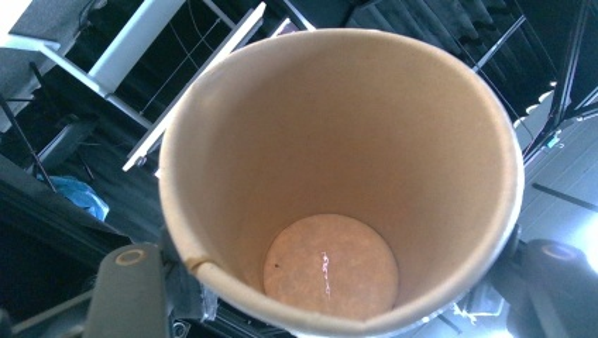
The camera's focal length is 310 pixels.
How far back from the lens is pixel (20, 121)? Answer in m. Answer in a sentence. It's 1.66 m away.
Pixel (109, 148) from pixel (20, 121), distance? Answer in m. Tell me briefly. Looks like 0.44 m.
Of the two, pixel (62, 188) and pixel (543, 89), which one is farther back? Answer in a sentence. I'd go with pixel (543, 89).
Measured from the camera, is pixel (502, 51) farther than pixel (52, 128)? yes
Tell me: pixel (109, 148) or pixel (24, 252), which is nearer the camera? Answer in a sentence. It's pixel (24, 252).
